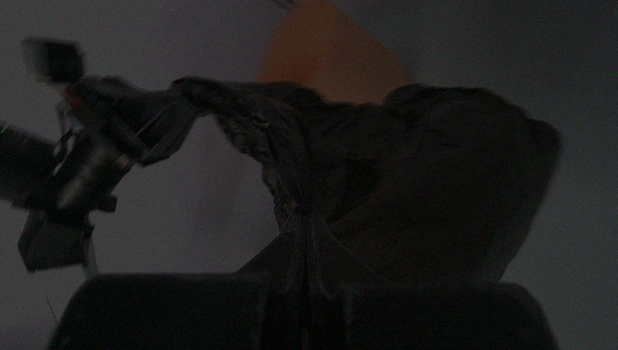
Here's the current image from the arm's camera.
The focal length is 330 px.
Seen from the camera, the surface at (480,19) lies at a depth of 57.9 centimetres.
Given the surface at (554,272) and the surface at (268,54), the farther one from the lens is the surface at (268,54).
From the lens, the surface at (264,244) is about 101.3 centimetres away.
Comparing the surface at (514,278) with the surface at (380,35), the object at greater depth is the surface at (380,35).
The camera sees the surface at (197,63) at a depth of 80.9 centimetres.
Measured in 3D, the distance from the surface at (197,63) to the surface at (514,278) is 79.1 centimetres.
